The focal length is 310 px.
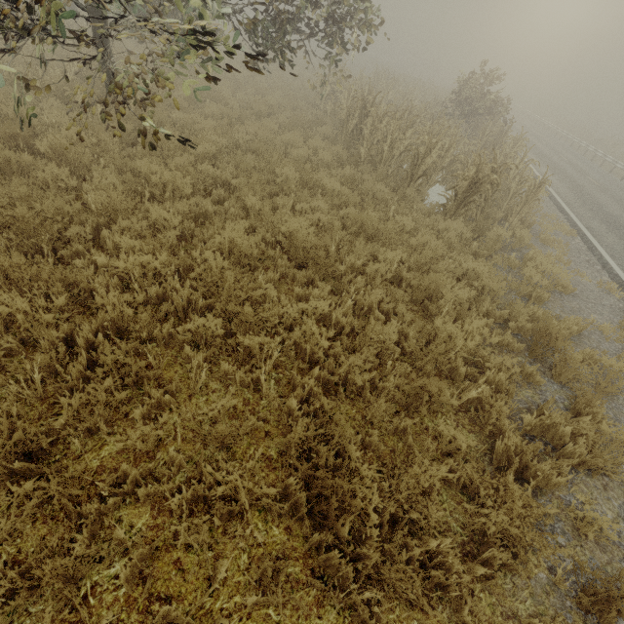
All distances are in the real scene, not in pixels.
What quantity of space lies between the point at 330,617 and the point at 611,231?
1412cm

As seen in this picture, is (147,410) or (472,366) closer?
(147,410)

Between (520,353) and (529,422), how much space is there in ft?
5.15

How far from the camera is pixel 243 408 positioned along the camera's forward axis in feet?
11.3

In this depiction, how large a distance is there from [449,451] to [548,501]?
105 centimetres

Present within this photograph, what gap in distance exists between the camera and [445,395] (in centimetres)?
396

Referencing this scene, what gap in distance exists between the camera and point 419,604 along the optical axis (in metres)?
2.51

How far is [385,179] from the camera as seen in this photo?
367 inches

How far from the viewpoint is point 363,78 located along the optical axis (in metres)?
17.8

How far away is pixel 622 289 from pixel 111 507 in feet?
35.4

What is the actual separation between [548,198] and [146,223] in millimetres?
15203

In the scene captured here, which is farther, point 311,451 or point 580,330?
point 580,330

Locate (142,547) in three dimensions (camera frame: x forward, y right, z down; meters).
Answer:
(2.42, -1.31, 1.83)

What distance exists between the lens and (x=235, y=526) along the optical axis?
252cm

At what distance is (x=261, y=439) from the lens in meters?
3.24

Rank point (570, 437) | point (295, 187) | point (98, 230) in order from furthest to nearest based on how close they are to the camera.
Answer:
point (295, 187)
point (98, 230)
point (570, 437)

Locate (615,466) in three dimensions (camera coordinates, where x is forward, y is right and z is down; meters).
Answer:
(3.51, 3.42, 1.74)

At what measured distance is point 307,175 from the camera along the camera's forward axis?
24.8ft

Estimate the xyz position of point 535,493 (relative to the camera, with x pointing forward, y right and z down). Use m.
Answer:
(3.36, 2.41, 1.96)

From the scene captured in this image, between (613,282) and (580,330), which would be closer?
(580,330)

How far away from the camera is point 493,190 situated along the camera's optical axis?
8438 mm

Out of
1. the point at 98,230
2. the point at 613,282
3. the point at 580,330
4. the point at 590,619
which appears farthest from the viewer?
the point at 613,282
